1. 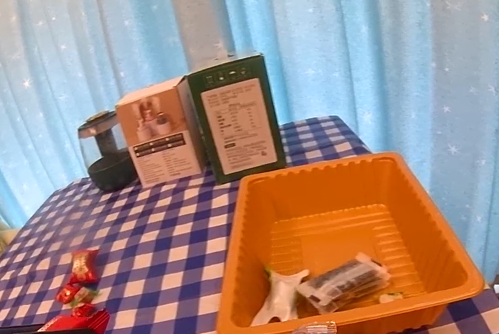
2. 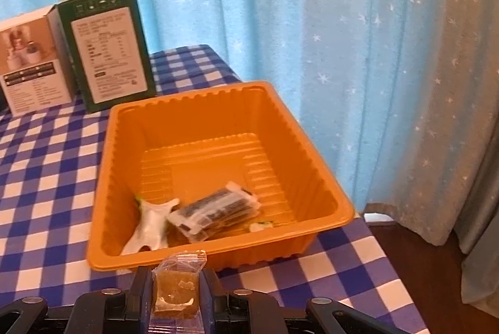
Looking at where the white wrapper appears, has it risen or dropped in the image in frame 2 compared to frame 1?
risen

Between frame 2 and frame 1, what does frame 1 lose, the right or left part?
right

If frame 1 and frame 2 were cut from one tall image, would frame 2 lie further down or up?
down

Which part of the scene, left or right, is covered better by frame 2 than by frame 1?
right

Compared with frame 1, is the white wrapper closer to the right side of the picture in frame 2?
no

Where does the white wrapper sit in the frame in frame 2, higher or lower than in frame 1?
higher

